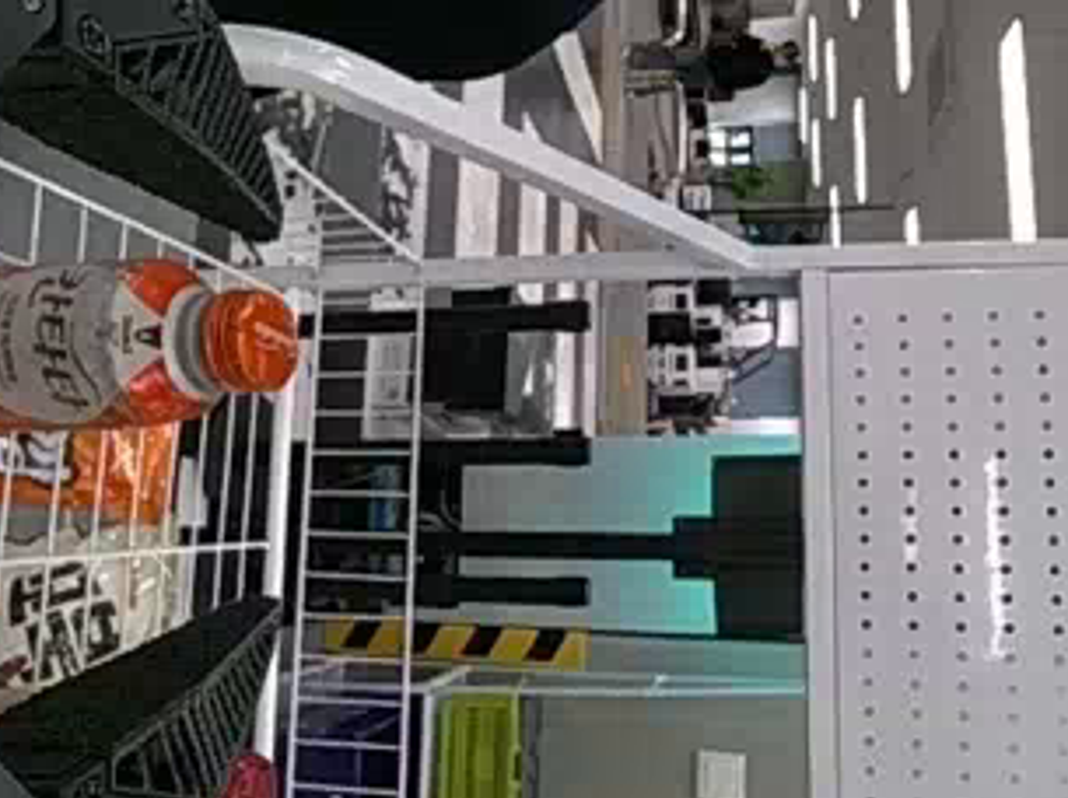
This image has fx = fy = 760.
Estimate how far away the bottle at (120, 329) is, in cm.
27.4
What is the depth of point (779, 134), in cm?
822.0
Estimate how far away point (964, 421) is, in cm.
42.8
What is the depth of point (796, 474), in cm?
142.3
